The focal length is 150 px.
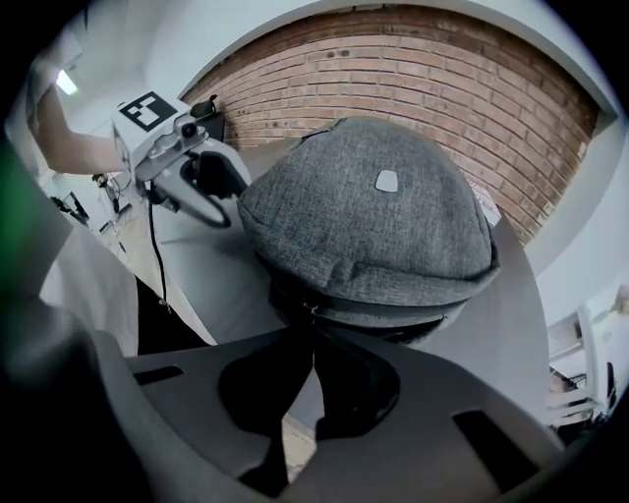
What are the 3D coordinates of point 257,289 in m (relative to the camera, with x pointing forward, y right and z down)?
(0.164, -0.067, 0.042)

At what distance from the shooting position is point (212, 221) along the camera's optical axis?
0.435 feet

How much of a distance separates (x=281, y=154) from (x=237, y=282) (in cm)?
57.0

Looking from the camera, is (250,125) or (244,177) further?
(250,125)

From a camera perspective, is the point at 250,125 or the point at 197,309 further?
the point at 250,125

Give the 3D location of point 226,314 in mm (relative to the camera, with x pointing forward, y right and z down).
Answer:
(142, -98, 68)

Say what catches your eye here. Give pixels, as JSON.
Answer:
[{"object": "bag", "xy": [373, 215]}]

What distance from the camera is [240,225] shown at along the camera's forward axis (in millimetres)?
237

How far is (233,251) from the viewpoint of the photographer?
19.9 cm

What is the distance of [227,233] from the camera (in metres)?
0.225

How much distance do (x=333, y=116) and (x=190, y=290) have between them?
2.785ft

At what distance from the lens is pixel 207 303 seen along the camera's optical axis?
14.9 cm

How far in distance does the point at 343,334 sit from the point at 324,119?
87.8cm

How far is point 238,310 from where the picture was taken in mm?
146

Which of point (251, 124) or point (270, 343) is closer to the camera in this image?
point (270, 343)

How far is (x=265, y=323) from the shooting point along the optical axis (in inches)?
5.45

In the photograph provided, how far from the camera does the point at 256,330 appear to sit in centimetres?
13.4

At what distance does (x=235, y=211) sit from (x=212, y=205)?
14.5cm
